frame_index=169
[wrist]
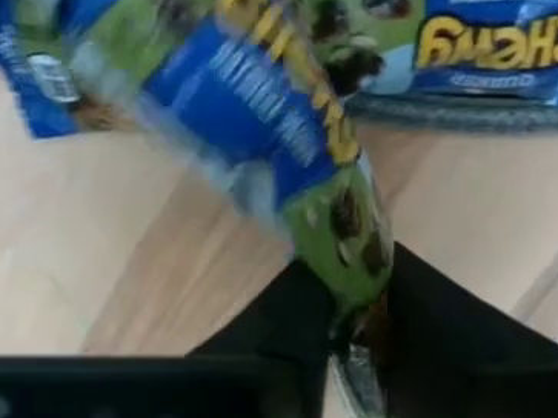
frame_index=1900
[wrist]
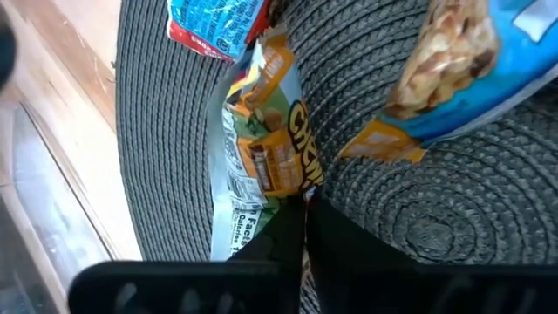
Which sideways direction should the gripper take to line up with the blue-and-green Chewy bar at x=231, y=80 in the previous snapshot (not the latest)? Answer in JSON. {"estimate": "left"}
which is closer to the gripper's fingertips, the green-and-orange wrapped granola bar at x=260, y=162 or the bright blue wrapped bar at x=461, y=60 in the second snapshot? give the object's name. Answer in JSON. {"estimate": "green-and-orange wrapped granola bar"}
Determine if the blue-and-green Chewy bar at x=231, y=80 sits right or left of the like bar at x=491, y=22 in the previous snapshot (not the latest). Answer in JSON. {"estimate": "left"}
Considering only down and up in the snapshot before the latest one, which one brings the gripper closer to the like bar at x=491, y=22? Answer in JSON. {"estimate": "up"}
